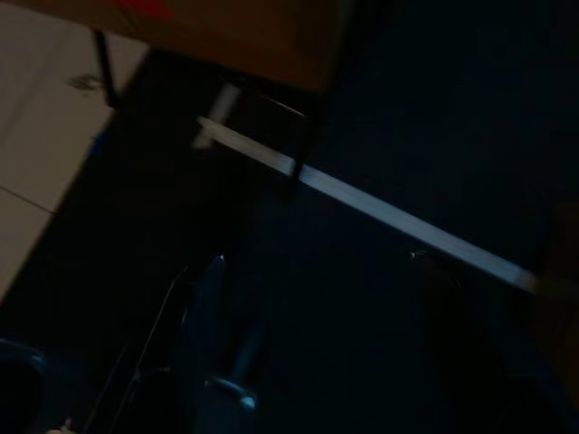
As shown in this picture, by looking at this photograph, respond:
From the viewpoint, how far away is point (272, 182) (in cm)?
75.5

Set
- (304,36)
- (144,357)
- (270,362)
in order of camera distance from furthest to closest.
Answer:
(270,362)
(304,36)
(144,357)

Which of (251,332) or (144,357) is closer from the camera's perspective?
(144,357)

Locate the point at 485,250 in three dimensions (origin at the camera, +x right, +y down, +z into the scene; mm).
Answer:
(404, 80, 730)

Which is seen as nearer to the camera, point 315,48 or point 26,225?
point 315,48

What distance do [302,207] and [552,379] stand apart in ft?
2.226

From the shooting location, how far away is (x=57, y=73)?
815 mm

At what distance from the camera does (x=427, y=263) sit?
0.100 m

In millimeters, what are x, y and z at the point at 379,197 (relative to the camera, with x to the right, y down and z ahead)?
(193, -29, 751)

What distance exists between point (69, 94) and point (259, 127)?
431 mm

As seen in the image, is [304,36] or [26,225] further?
[26,225]

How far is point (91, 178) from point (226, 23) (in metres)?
0.620

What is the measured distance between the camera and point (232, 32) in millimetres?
276

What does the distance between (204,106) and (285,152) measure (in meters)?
0.207

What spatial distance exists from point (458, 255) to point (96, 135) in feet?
2.629

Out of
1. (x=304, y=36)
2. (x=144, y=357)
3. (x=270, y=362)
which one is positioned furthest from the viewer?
(x=270, y=362)

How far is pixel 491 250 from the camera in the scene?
2.394 feet

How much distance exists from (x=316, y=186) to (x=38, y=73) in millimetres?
671

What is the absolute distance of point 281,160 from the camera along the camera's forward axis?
2.500ft

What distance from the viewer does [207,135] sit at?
778 mm

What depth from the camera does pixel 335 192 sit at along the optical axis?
0.752 m

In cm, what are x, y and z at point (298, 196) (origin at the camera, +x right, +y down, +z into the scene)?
(2.6, -3.0, 75.1)

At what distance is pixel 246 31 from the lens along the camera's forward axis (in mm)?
269
